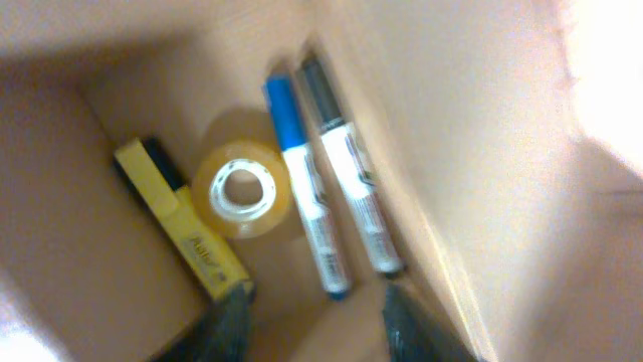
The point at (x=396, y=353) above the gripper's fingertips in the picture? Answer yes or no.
no
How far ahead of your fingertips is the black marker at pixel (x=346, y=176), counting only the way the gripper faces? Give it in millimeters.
about 107 mm
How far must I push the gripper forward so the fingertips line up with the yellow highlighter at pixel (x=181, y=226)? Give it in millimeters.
about 87 mm
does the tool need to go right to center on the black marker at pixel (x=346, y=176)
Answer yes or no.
yes
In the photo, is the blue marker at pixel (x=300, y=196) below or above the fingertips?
above
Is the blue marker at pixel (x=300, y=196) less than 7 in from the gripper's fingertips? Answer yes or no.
yes
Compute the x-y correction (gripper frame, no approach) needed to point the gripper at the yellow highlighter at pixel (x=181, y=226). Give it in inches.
3.1 in left and 1.2 in down
